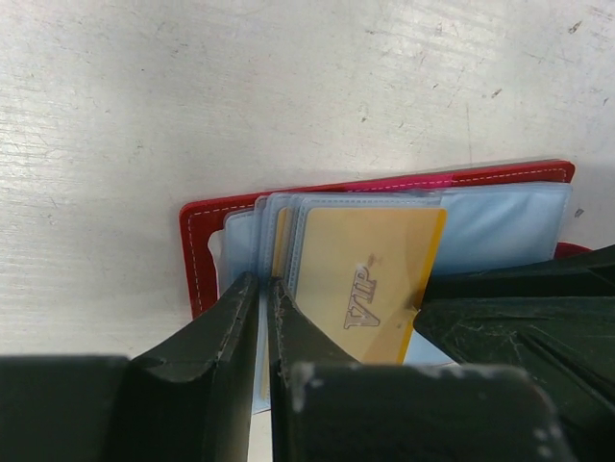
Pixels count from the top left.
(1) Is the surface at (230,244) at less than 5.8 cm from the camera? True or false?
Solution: False.
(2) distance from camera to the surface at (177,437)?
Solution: 5.0 cm.
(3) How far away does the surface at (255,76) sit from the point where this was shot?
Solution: 12.3 cm.
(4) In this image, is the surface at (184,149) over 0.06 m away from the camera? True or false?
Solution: True.
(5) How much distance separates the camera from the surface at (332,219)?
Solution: 14.6 cm.
